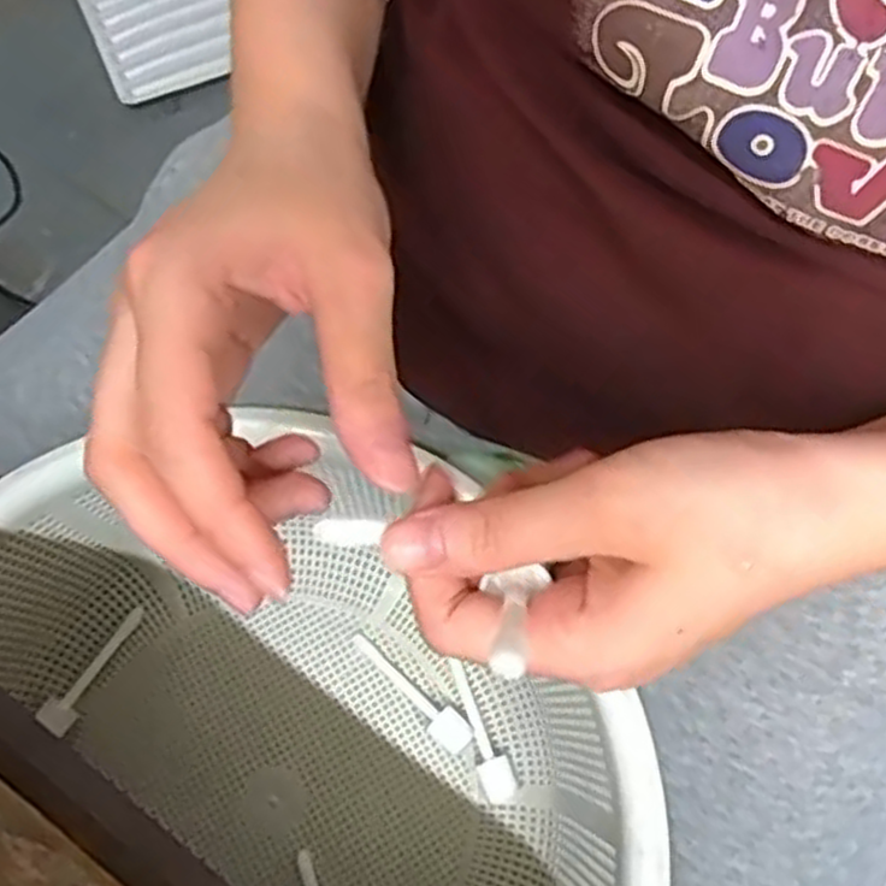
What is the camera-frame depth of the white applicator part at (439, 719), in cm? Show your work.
Edge pixels: (357, 633), (462, 752)
Actual span across the view ≈ 8.5 cm
Span in the image = √((462 − 357)² + (752 − 633)²) = 159 px
Focal length ≈ 890 px
Distance = focal length × actual span ÷ span in the image = 890 × 8.5 ÷ 159 = 47.6 cm
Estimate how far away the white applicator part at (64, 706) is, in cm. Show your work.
Edge pixels: (144, 611), (43, 726)
Actual span across the view ≈ 8.4 cm
Span in the image = √((144 − 43)² + (726 − 611)²) = 153 px
Distance = focal length × actual span ÷ span in the image = 890 × 8.4 ÷ 153 = 48.9 cm
